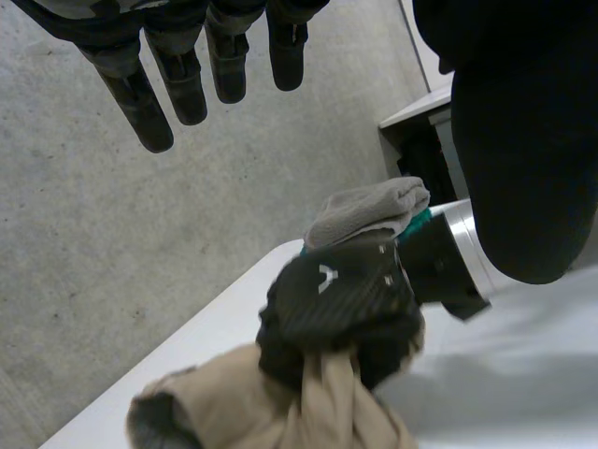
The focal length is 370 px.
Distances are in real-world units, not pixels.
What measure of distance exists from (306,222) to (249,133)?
0.328 meters

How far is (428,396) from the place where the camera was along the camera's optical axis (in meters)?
0.322

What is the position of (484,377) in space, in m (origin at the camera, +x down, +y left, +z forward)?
(0.130, -0.160, 0.316)

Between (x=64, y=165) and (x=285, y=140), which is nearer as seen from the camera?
(x=64, y=165)

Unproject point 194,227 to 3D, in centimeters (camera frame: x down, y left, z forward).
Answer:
(0.0, 23.7, 82.8)

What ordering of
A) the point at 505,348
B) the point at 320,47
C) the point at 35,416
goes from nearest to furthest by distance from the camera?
1. the point at 505,348
2. the point at 35,416
3. the point at 320,47

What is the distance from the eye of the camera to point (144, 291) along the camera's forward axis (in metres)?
0.708

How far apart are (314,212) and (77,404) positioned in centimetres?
81.7

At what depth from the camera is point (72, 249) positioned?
622 millimetres

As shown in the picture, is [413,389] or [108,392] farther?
[108,392]

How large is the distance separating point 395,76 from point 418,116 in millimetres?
512

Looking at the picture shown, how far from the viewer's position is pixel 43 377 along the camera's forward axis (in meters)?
0.558

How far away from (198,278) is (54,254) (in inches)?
11.23

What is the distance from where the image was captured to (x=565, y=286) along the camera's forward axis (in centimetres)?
37.6

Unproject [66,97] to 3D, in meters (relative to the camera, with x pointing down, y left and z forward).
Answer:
(-0.236, 0.423, 0.660)

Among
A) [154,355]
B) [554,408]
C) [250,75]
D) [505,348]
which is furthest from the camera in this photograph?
[250,75]

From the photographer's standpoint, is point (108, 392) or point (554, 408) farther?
point (108, 392)

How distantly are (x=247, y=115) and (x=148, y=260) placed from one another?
51.5cm

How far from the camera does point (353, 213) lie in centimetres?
61.2

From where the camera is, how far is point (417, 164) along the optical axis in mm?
1846

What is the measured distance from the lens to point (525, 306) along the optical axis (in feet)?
1.230

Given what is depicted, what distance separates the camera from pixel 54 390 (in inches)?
22.25

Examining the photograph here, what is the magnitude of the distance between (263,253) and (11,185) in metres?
0.561
